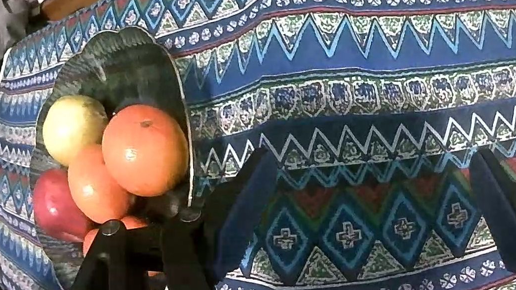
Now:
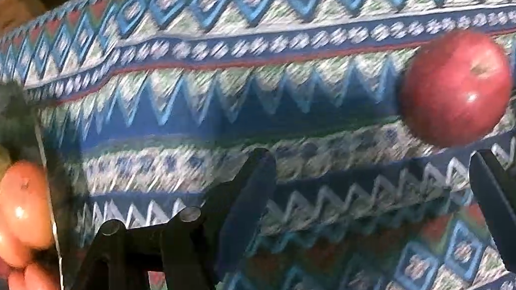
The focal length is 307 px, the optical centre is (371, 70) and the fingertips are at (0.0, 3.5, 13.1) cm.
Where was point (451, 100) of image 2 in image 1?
out of view
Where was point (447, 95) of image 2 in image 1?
out of view
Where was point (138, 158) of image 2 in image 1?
[300, 90]
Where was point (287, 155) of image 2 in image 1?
[443, 87]
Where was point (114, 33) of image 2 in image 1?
out of view
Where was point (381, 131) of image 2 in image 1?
[514, 70]
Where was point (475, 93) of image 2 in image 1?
out of view
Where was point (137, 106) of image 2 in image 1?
[299, 42]
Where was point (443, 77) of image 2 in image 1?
out of view
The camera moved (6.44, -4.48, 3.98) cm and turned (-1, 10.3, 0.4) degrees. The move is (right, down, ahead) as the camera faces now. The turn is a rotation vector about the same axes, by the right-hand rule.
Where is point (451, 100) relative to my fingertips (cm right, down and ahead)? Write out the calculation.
Match in image 1: out of view, so can't triangulate
Depth ≈ 16.2 cm
Right of the camera ≈ 4.4 cm
Down from the camera ≈ 1.6 cm
From the fingertips = (right, down, depth) - fingertips = (4.4, 1.6, 16.2) - (0.0, 3.5, 13.1) = (4.4, -1.9, 3.1) cm
Between the fingers? no
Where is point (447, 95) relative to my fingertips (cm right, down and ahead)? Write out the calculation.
Match in image 1: out of view, so can't triangulate
Depth ≈ 16.3 cm
Right of the camera ≈ 4.2 cm
Down from the camera ≈ 1.4 cm
From the fingertips = (right, down, depth) - fingertips = (4.2, 1.4, 16.3) - (0.0, 3.5, 13.1) = (4.2, -2.1, 3.2) cm
Between the fingers? no
